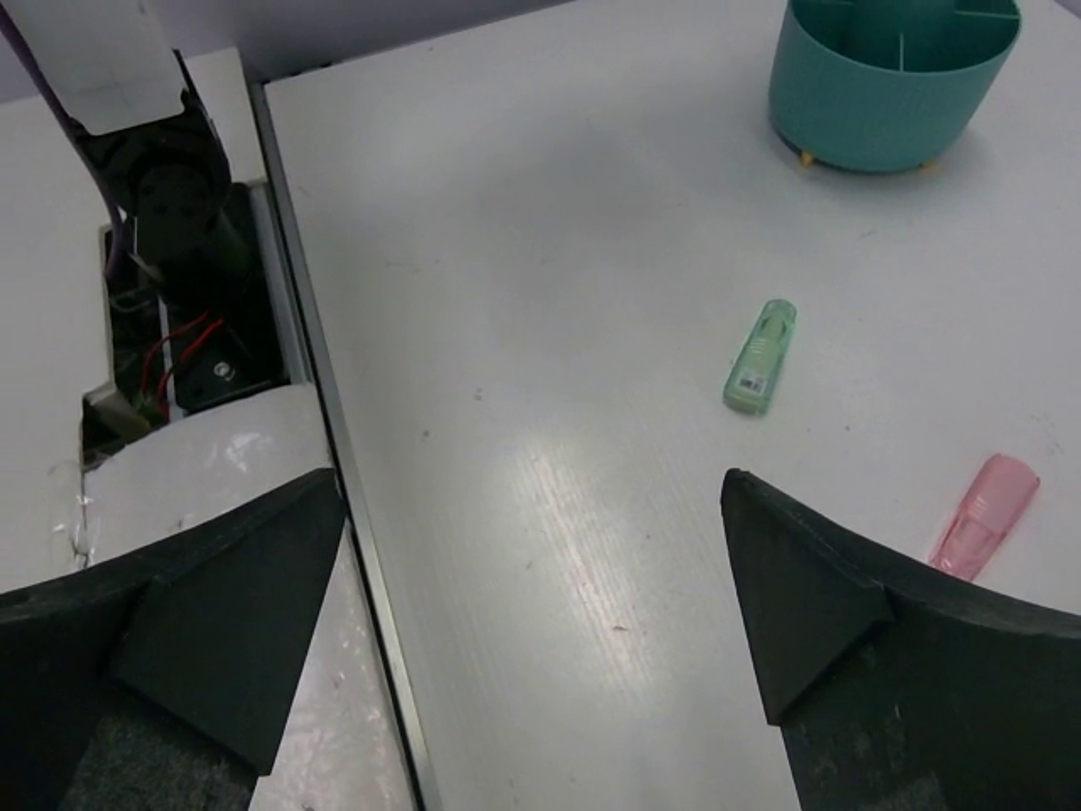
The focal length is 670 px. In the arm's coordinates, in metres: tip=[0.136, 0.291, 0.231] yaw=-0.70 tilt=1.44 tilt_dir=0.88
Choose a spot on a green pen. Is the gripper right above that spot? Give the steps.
Green pen: at (749, 389)
Going straight down, the gripper lands at: (572, 670)
Error right in the picture ≈ 0.106 m
Error up in the picture ≈ 0.153 m
Picture right, in the arm's axes = (cos(yaw), sin(yaw)) = (cos(-0.70), sin(-0.70)) = (0.765, -0.644)
Picture up, in the arm's axes = (-sin(yaw), cos(yaw)) = (0.644, 0.765)
Move = error right × picture right + error up × picture up = 0.106 × (0.765, -0.644) + 0.153 × (0.644, 0.765) = (0.180, 0.049) m
Target = tip + move = (0.136, 0.291) + (0.180, 0.049) = (0.316, 0.340) m
Distance to move = √(0.180² + 0.049²) = 0.187 m
Lined up (within 0.02 m)? 0.187 ≥ 0.02, so no
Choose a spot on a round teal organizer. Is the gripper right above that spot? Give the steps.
Round teal organizer: at (880, 83)
Going straight down, the gripper lands at: (572, 670)
Error right in the picture ≈ 0.202 m
Error up in the picture ≈ 0.331 m
Picture right, in the arm's axes = (cos(yaw), sin(yaw)) = (cos(-0.70), sin(-0.70)) = (0.765, -0.644)
Picture up, in the arm's axes = (-sin(yaw), cos(yaw)) = (0.644, 0.765)
Move = error right × picture right + error up × picture up = 0.202 × (0.765, -0.644) + 0.331 × (0.644, 0.765) = (0.368, 0.123) m
Target = tip + move = (0.136, 0.291) + (0.368, 0.123) = (0.504, 0.414) m
Distance to move = √(0.368² + 0.123²) = 0.388 m
Lined up (within 0.02 m)? 0.388 ≥ 0.02, so no
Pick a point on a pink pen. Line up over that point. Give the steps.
Pink pen: at (1000, 494)
Going straight down, the gripper lands at: (572, 670)
Error right in the picture ≈ 0.232 m
Error up in the picture ≈ 0.085 m
Picture right, in the arm's axes = (cos(yaw), sin(yaw)) = (cos(-0.70), sin(-0.70)) = (0.765, -0.644)
Picture up, in the arm's axes = (-sin(yaw), cos(yaw)) = (0.644, 0.765)
Move = error right × picture right + error up × picture up = 0.232 × (0.765, -0.644) + 0.085 × (0.644, 0.765) = (0.232, -0.084) m
Target = tip + move = (0.136, 0.291) + (0.232, -0.084) = (0.368, 0.207) m
Distance to move = √(0.232² + (-0.084)²) = 0.247 m
Lined up to begin with (within 0.02 m)? 0.247 ≥ 0.02, so no
